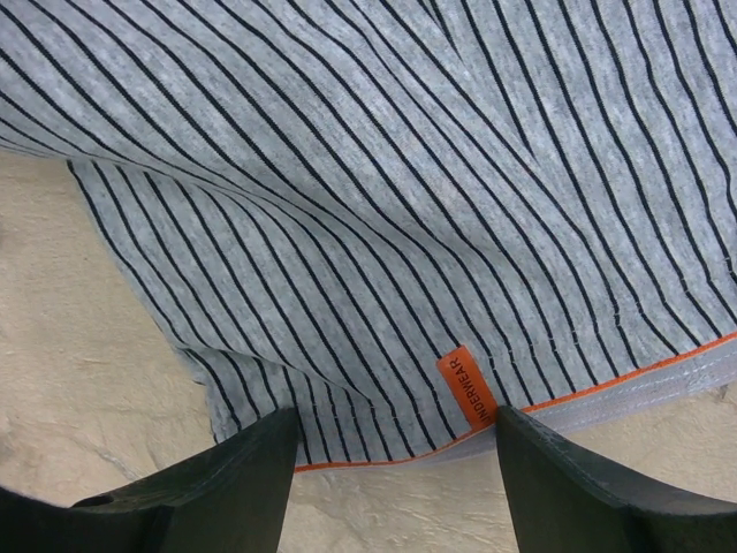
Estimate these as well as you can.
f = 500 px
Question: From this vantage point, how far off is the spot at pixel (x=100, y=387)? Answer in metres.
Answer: 0.160 metres

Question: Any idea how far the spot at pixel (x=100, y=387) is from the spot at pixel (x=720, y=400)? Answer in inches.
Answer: 7.5 inches

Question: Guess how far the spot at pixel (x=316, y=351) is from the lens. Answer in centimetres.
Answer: 14.3 centimetres

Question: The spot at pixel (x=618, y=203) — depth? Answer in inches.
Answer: 4.9 inches

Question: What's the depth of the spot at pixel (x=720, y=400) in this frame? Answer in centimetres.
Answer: 14.2 centimetres

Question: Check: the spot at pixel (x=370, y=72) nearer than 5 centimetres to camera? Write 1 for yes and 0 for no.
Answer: 0

